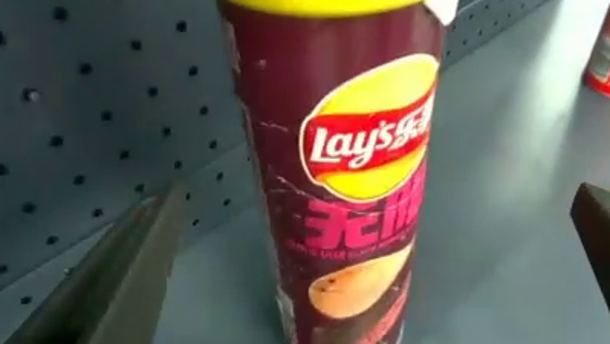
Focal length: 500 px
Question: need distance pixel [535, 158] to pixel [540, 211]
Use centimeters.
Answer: Roughly 5.8 centimetres.

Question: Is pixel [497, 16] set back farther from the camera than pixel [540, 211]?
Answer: Yes.

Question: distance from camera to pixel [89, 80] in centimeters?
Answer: Roughly 24.6 centimetres.

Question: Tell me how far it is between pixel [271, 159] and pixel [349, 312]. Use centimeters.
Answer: Roughly 8.5 centimetres.

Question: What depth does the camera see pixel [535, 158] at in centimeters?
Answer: Roughly 37.1 centimetres.

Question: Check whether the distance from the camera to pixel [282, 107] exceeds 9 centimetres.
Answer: Yes.

